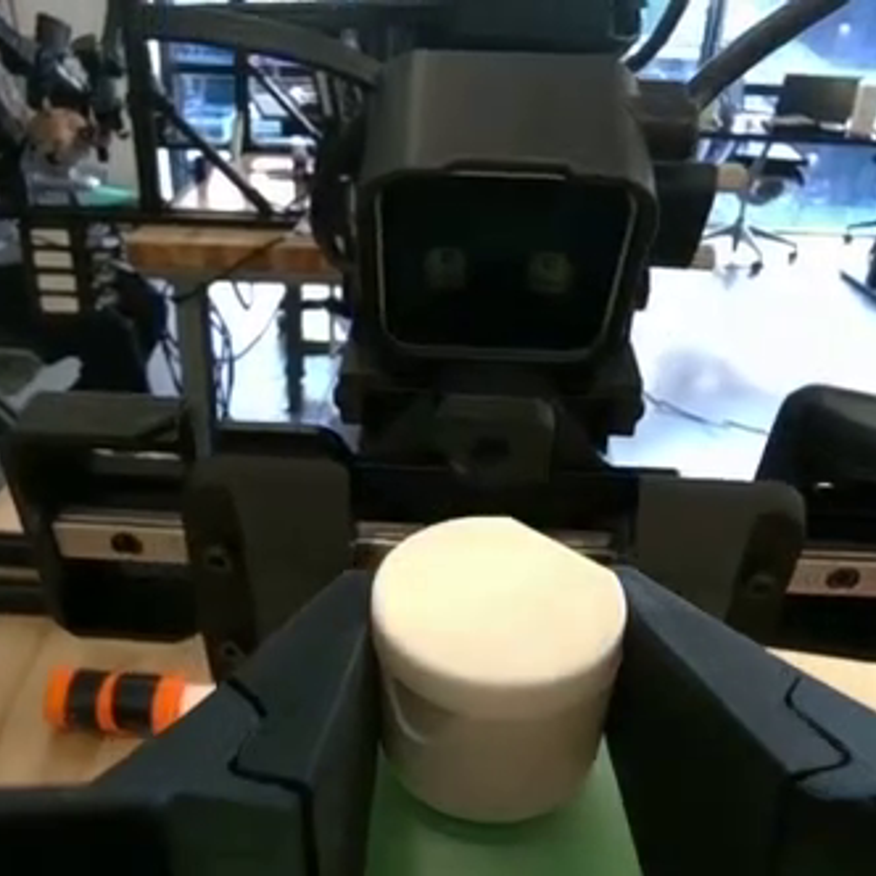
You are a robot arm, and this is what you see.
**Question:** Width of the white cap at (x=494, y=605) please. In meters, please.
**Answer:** 0.027 m

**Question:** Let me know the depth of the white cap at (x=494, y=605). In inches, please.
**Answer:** 3.5 in

